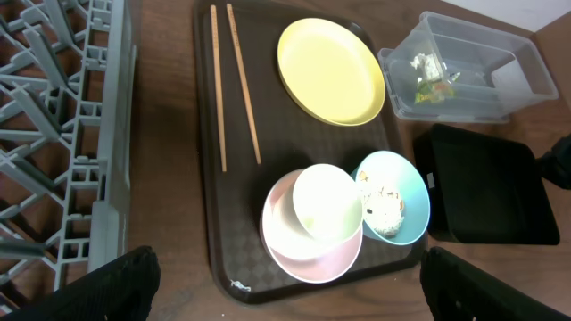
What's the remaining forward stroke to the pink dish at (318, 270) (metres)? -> Around 0.153 metres.
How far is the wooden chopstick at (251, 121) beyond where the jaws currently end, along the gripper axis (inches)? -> Around 11.0 inches.
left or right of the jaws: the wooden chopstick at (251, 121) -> Left.
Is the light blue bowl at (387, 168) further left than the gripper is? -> No.
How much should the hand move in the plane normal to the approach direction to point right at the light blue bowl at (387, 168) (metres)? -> 0.141 metres to the right, 0.117 metres down.
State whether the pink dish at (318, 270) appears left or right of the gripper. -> Right.
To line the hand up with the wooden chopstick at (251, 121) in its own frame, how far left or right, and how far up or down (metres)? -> 0.046 metres to the left, 0.044 metres down.
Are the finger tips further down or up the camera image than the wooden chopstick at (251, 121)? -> Down.
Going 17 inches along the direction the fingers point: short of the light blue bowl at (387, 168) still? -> No.
